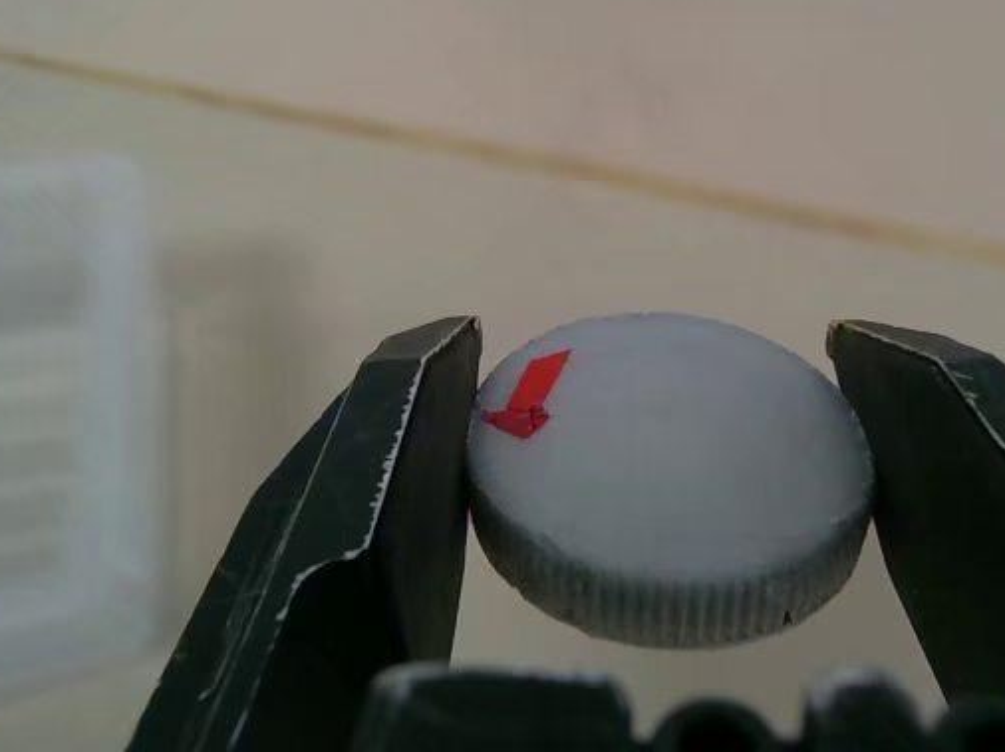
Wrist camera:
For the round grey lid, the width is 4.3cm.
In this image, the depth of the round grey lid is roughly 8.1cm.
